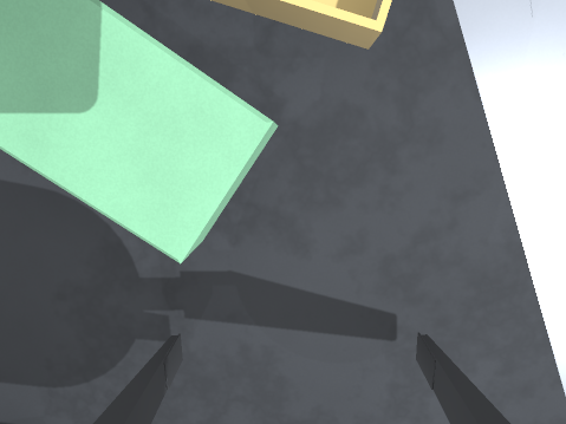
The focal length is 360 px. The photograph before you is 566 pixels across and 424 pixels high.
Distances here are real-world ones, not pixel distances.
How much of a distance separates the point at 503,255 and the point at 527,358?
1.81 inches

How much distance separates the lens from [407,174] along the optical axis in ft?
0.44

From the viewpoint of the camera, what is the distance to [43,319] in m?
0.15

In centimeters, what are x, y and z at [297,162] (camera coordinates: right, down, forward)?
(0.5, -1.9, 13.6)

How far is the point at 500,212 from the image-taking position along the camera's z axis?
0.14m

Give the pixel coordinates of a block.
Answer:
(114, 115)

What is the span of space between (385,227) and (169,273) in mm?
87

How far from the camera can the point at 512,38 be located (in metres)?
0.12

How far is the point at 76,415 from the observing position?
0.16 m

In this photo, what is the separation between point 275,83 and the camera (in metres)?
0.13

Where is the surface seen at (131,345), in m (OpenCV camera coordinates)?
(-0.063, 0.056, 0.153)

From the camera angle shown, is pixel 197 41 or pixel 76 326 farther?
pixel 76 326

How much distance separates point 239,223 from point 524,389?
0.14m

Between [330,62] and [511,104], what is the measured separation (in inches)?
2.64

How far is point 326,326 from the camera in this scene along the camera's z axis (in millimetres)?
148

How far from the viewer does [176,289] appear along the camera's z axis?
0.483 ft
